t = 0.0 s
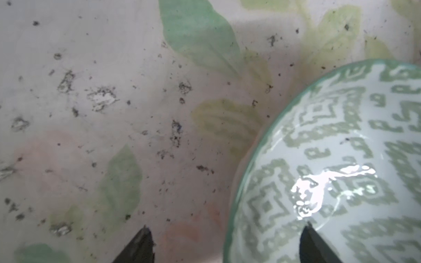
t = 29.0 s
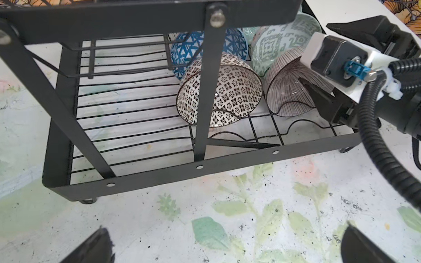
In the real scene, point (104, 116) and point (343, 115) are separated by 32 centimeters, point to point.
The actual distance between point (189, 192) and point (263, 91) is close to 19 centimeters.
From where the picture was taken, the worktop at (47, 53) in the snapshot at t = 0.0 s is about 11 centimeters away.
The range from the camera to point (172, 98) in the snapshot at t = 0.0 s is 12 centimeters.
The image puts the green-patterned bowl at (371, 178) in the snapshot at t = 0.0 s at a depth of 12 centimeters.
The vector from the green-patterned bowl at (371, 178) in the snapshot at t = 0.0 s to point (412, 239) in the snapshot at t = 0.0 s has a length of 3 centimeters.
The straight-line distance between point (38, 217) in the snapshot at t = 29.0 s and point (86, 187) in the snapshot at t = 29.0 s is 9 centimeters.
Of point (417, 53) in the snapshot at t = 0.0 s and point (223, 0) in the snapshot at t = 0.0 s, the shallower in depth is point (223, 0) in the snapshot at t = 0.0 s.
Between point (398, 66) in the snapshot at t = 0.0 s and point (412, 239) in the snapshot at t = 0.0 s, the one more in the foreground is point (398, 66) in the snapshot at t = 0.0 s.
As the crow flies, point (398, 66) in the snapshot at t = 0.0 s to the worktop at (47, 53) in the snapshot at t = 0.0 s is 14 centimeters.
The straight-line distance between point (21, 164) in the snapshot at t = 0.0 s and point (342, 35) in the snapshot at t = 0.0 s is 18 centimeters.
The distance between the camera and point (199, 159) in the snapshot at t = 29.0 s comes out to 27 centimeters.
